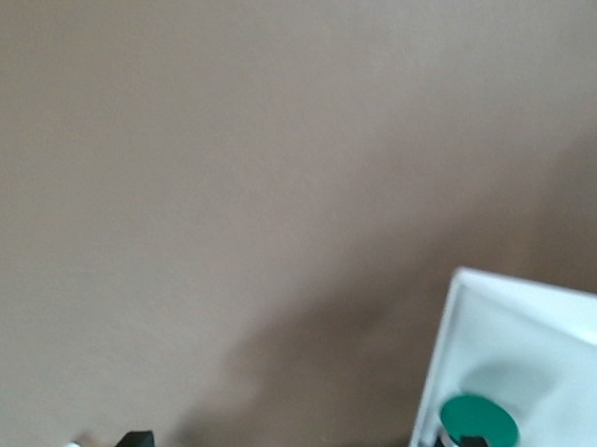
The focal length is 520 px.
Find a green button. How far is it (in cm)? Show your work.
Location: (469, 415)
Endpoints: (440, 412), (517, 432)
Size in pixels = sqrt((517 - 440)^2 + (432 - 412)^2) = 80 px
Physical size: about 3.6 cm
Depth = focal length * physical size / size in pixels = 520 * 3.6 / 80 = 23.4 cm
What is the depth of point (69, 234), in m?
0.388
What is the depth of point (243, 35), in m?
0.314
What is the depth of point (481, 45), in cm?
29.1
